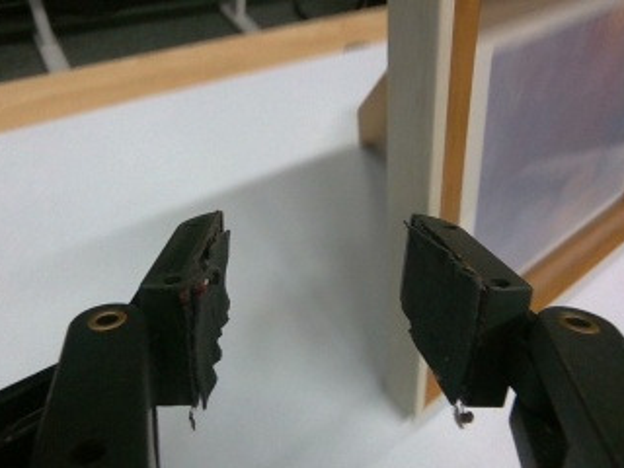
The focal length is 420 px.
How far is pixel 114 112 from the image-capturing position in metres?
0.320

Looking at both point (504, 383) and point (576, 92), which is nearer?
point (504, 383)

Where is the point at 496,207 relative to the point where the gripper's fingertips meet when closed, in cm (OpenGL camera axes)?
(8.2, 1.9, -8.2)

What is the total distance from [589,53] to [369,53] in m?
0.271

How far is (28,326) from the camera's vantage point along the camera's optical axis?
8.02 inches

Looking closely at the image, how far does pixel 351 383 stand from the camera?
0.713ft

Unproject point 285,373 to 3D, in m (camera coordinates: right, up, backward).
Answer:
(-0.014, -0.071, -0.214)

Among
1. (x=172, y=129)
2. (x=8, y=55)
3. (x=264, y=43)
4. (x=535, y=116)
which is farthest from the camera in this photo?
(x=8, y=55)

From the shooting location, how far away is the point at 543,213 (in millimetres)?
229

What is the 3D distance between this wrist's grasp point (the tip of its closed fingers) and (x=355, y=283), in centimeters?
14.6

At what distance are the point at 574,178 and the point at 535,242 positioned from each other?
41 mm

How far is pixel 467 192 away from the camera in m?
0.175

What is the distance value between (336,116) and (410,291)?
28.4 cm

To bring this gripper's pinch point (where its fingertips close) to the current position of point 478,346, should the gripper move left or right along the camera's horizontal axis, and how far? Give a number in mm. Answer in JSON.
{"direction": "right", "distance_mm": 29}

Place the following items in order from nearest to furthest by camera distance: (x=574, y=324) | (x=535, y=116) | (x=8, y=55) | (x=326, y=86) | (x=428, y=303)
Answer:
1. (x=574, y=324)
2. (x=428, y=303)
3. (x=535, y=116)
4. (x=326, y=86)
5. (x=8, y=55)

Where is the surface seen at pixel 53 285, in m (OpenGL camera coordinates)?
(-0.142, -0.028, -0.220)

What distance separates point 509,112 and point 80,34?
1.814 metres

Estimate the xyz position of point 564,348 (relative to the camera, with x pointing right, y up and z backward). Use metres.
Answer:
(0.037, -0.017, -0.065)

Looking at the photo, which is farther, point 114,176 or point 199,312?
point 114,176

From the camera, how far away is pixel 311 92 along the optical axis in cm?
38.0

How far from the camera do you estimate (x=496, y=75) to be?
16.3cm

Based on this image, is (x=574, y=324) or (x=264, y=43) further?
(x=264, y=43)

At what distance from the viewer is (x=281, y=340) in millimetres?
225

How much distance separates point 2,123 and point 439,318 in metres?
0.369

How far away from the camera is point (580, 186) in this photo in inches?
9.72

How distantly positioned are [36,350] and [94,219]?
8.7 centimetres

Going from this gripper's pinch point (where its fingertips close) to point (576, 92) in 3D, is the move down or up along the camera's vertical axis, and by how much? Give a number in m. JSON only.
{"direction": "up", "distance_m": 0.074}
